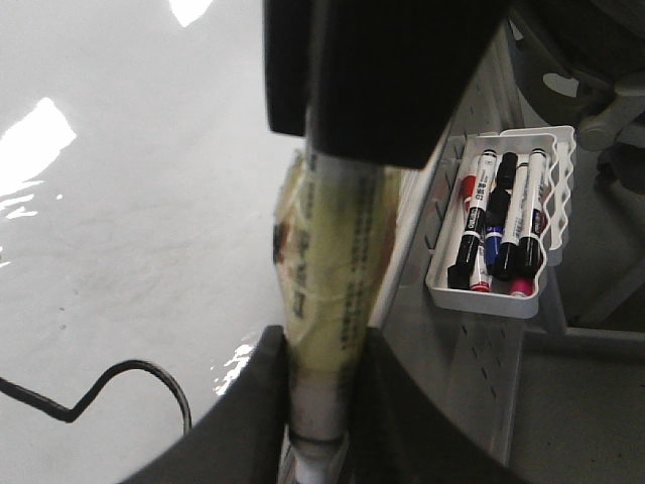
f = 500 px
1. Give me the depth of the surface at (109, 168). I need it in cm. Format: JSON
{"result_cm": 21.1}
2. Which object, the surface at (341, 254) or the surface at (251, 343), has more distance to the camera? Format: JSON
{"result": "surface at (251, 343)"}
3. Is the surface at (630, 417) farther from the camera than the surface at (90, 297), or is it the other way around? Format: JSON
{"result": "surface at (630, 417)"}
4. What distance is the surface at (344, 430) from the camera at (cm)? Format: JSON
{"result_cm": 10.2}
